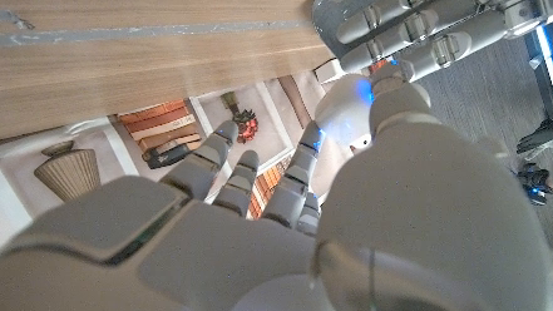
Input: How far from the wooden worktop near (78, 33) is point (281, 58) in m?
Output: 0.392
Input: What's farther from the viewpoint: the wooden worktop near (78, 33) or point (149, 43)?
Output: point (149, 43)
Input: How far into the scene is point (518, 64), counting from the camera in m?
Output: 1.627
Input: Which one is more distant from the lens: point (20, 181) or point (133, 40)?
Output: point (20, 181)
Input: Say the depth of point (281, 58). (in m)
Output: 0.590
